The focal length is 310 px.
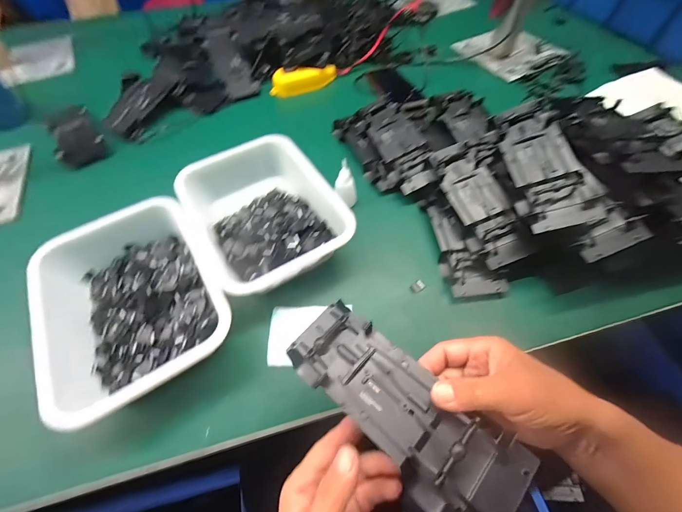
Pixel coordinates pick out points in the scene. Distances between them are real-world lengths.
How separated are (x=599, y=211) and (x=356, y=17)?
675 millimetres

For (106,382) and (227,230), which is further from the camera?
(227,230)

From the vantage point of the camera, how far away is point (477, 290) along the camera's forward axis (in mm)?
395

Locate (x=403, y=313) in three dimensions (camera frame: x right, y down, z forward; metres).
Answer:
(0.080, 0.073, 0.392)

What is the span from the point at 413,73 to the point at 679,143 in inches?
18.51

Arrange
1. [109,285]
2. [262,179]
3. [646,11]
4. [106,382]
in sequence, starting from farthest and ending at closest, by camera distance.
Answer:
[646,11] > [262,179] > [109,285] > [106,382]

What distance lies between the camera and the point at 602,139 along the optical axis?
14.90 inches

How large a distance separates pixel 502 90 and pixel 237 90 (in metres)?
0.581

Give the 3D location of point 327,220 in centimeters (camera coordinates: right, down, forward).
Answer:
(-2.1, -5.3, 45.6)

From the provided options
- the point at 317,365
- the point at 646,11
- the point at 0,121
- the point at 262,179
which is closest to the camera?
the point at 317,365

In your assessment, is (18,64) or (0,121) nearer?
(0,121)

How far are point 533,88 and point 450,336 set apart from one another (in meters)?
0.601

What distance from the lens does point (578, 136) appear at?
406 millimetres

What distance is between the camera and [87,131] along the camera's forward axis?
568 millimetres

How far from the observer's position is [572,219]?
0.351 m

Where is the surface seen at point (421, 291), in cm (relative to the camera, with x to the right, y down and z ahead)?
(10.6, 4.7, 40.3)

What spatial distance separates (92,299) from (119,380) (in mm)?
141

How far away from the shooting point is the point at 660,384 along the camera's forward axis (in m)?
0.784

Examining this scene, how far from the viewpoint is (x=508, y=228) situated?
1.323 feet

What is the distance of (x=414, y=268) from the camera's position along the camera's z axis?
42.5 centimetres

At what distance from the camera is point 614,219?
0.358m

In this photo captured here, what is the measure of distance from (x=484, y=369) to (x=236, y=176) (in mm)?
436

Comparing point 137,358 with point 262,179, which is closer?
point 137,358
